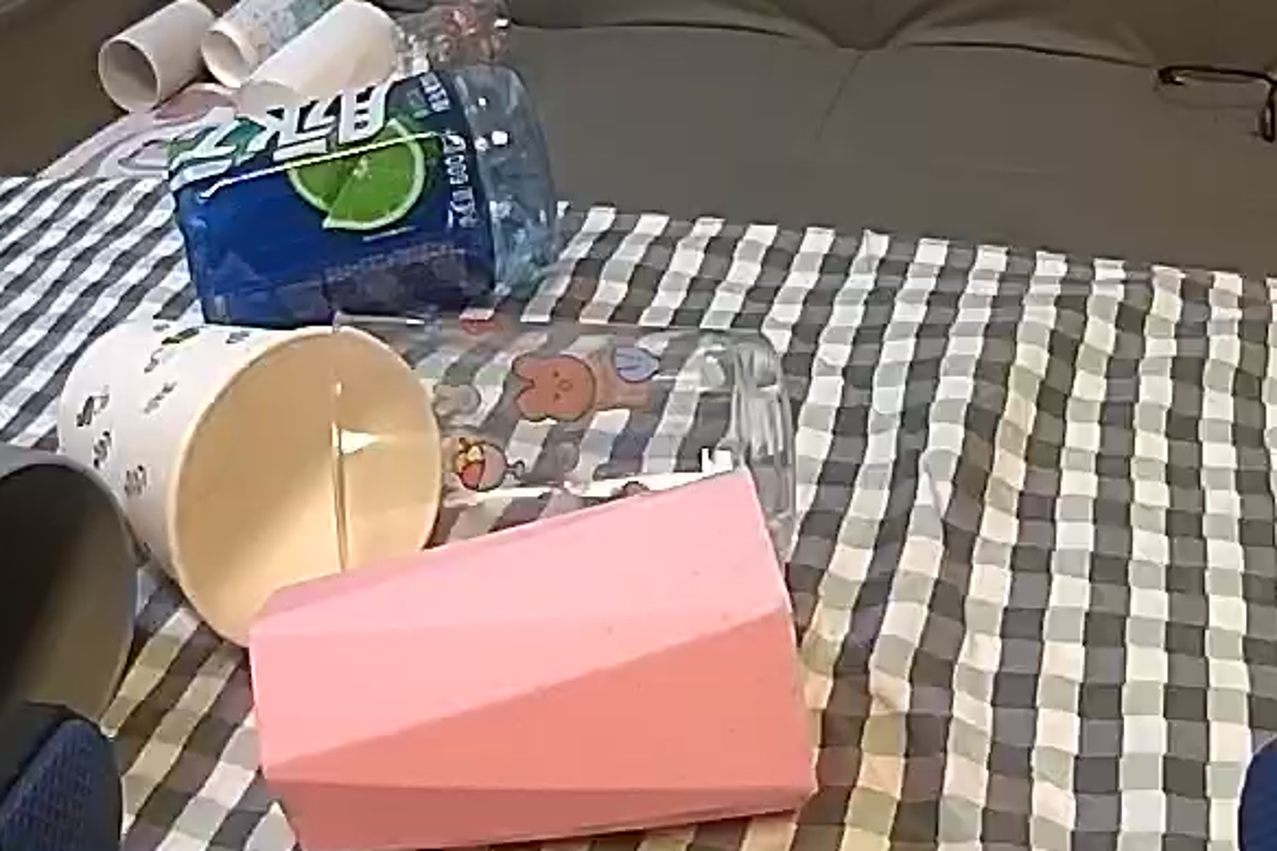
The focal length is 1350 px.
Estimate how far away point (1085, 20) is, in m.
1.040
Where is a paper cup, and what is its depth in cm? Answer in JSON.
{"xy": [254, 456], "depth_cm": 26.8}
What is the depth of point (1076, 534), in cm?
31.0
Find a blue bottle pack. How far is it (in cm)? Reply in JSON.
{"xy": [388, 200], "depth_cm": 37.1}
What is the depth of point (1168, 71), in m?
1.019
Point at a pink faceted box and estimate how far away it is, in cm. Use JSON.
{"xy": [582, 674], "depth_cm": 21.7}
